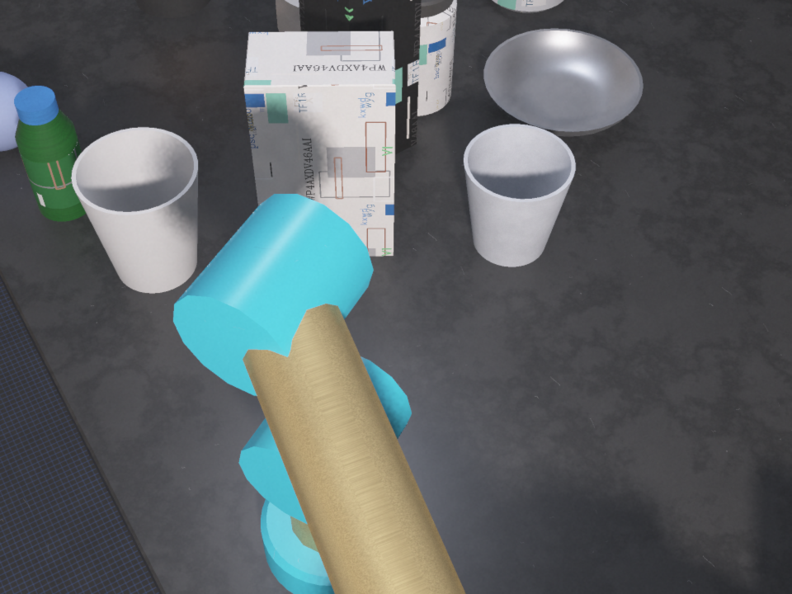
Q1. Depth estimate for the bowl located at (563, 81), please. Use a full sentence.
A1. In this image, the depth of the bowl located at (563, 81) is roughly 1.015 meters.

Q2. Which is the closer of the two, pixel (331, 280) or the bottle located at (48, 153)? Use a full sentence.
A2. Comparing how far pixel (331, 280) and the bottle located at (48, 153) are from the camera, the nearer is pixel (331, 280).

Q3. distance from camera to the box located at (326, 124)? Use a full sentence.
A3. The distance from the camera to the box located at (326, 124) is 0.773 meters.

